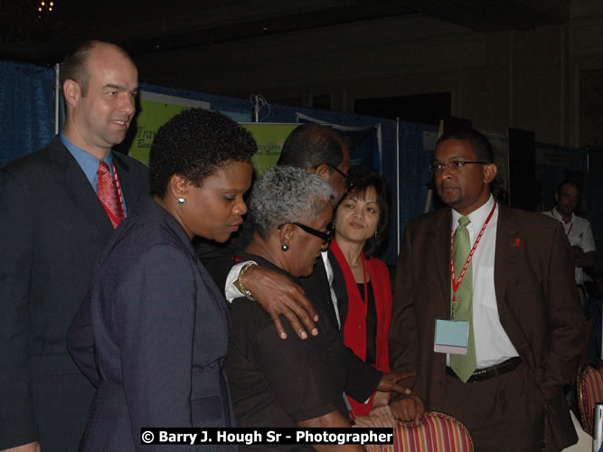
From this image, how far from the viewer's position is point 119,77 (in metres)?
2.12

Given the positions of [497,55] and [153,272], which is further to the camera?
[497,55]

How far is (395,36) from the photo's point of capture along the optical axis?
36.9 feet

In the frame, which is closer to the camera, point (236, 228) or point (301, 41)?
point (236, 228)

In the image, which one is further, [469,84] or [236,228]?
[469,84]

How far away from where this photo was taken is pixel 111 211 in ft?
6.97

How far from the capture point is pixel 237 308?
1.75 meters

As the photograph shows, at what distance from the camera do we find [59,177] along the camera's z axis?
203 centimetres

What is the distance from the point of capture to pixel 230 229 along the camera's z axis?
1.62 m

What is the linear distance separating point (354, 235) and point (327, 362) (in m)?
1.44

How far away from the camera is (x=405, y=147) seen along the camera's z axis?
17.5 ft

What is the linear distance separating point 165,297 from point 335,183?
140 cm

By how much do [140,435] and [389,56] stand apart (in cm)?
1073

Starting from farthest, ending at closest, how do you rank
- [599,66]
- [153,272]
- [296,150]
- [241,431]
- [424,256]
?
[599,66], [424,256], [296,150], [241,431], [153,272]

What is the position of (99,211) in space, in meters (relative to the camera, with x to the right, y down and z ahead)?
(-0.62, -0.05, 2.06)

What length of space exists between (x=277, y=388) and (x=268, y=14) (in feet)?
33.6

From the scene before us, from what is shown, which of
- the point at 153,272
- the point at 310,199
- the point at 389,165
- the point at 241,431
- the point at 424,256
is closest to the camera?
the point at 153,272

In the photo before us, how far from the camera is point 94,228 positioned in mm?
2017

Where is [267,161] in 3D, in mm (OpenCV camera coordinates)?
(-195, -368, 3792)

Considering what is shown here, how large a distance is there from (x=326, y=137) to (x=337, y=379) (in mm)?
1103

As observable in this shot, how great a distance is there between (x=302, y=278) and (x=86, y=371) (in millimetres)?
892

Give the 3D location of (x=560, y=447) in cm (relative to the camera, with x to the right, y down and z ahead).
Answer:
(109, 93, 281)

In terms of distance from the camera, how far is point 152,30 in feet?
40.6
